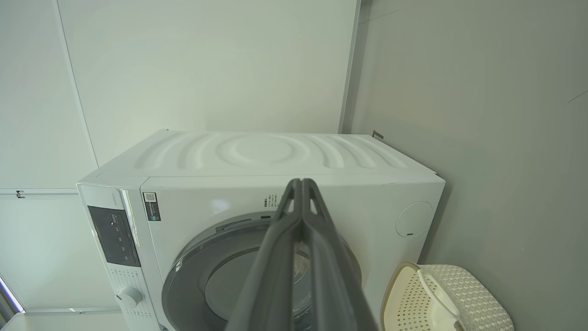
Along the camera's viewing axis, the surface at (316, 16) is 90cm out.
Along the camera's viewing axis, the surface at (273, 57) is 95cm out.
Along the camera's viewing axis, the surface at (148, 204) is 46cm out.
